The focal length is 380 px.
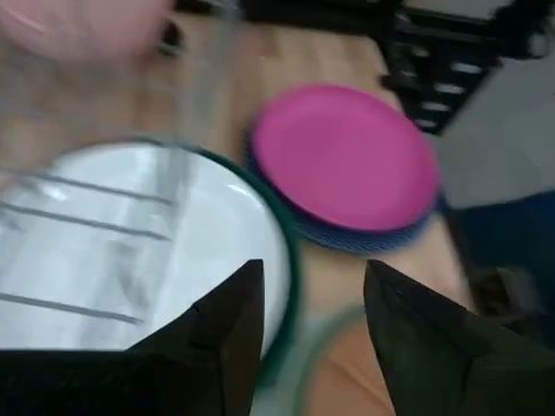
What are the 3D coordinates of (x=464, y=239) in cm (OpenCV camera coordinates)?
(20.0, 3.4, 40.4)

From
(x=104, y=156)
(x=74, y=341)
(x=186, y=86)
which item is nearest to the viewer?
(x=74, y=341)

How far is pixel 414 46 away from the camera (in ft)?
1.929

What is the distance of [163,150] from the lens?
347 millimetres

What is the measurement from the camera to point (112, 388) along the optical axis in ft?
0.117

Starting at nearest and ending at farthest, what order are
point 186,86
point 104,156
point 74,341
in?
point 74,341, point 104,156, point 186,86

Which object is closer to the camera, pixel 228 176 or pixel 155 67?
pixel 228 176

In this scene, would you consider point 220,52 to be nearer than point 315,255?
No

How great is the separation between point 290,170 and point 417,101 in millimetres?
399

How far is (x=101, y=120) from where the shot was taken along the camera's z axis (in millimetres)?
392

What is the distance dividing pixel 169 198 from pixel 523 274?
0.317 meters

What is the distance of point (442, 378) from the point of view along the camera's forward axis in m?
0.064

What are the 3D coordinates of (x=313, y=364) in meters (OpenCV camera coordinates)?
(0.028, 0.120, 0.285)

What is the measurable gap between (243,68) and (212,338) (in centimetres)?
46.4

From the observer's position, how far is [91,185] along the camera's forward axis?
322 millimetres

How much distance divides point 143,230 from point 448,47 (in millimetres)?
537

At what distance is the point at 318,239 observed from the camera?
13.57 inches

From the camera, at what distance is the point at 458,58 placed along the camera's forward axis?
60.4cm

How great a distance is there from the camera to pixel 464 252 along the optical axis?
0.394 metres

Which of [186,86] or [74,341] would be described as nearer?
[74,341]

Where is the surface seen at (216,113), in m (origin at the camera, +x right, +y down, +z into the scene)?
(-0.070, -0.107, 0.427)

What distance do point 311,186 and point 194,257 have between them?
0.455ft

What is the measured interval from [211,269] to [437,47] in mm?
510
